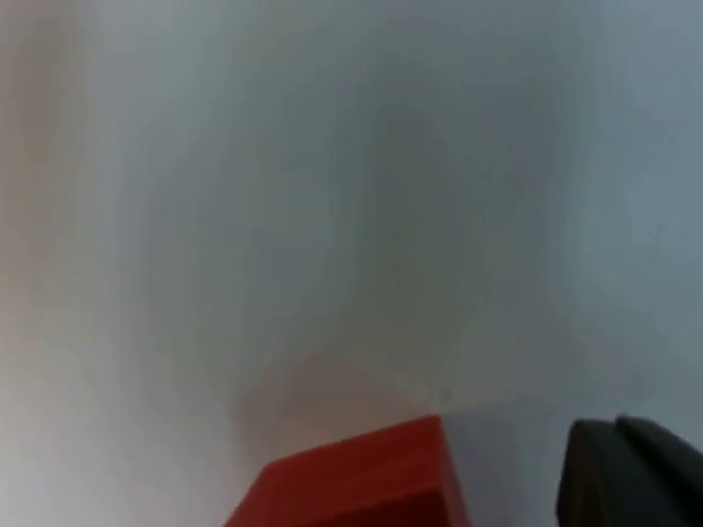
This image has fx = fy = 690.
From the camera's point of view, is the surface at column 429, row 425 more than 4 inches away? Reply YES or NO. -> YES
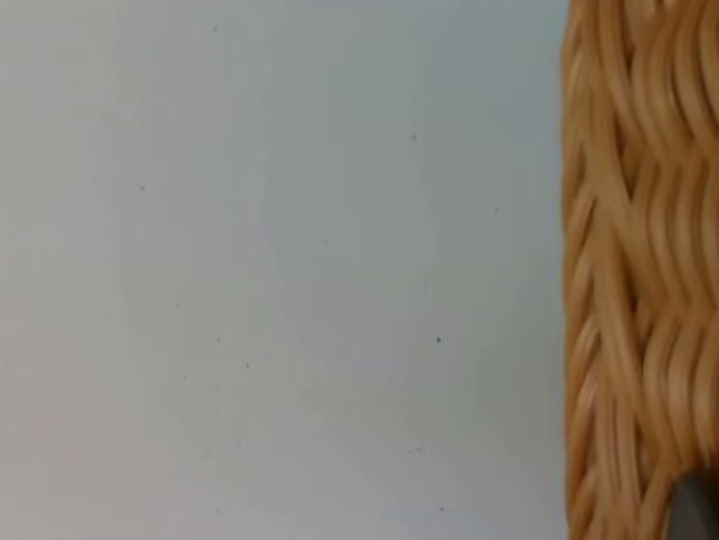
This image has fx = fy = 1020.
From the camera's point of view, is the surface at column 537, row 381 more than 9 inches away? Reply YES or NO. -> YES
